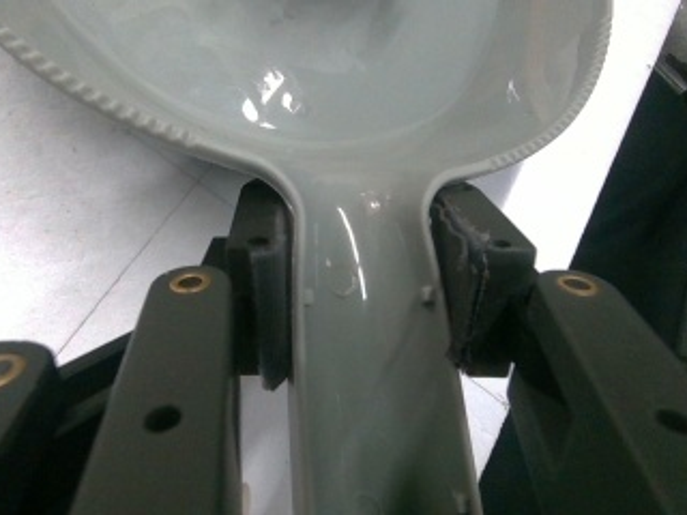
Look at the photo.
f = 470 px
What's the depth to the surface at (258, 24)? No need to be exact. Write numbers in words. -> twelve centimetres
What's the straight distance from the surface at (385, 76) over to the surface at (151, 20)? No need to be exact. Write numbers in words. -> six centimetres
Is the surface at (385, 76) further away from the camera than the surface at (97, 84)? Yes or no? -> yes
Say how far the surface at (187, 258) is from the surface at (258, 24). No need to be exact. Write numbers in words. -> six centimetres
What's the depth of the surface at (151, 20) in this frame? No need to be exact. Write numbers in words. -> eleven centimetres
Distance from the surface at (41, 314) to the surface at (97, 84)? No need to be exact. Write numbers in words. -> five centimetres
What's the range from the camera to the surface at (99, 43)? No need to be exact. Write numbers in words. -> ten centimetres
